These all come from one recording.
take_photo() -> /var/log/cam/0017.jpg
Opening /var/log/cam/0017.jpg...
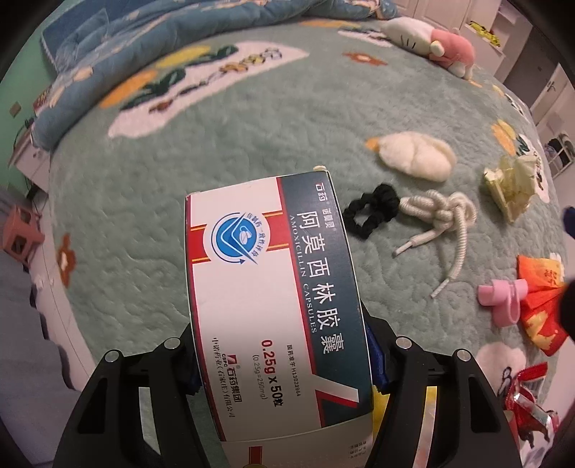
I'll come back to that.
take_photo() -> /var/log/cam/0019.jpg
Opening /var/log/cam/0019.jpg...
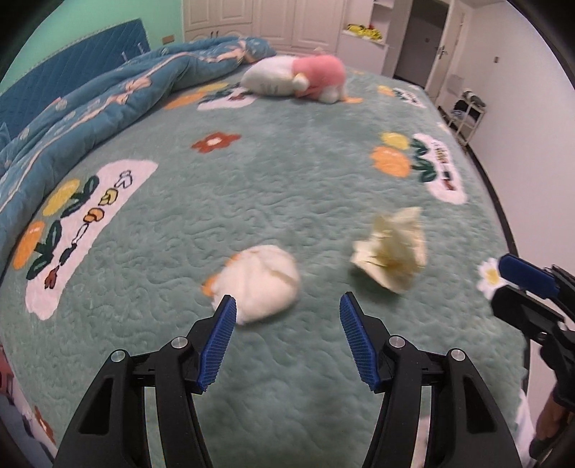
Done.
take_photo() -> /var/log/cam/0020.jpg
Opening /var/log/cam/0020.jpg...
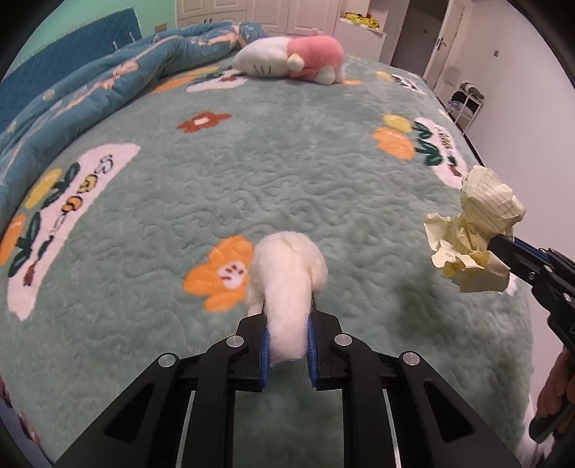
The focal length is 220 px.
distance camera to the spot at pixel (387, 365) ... 0.07 m
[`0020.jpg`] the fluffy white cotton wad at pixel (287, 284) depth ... 0.10 m
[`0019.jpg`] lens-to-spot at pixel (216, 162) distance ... 0.31 m
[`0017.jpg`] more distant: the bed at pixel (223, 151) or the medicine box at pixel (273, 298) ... the bed
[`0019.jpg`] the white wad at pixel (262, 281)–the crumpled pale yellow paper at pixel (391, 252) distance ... 0.12 m
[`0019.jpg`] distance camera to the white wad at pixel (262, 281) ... 0.18 m
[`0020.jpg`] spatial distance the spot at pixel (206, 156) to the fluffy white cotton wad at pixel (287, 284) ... 0.22 m
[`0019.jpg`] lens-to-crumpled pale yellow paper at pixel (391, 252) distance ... 0.18 m
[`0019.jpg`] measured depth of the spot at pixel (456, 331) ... 0.18 m
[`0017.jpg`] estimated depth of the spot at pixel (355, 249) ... 0.15 m
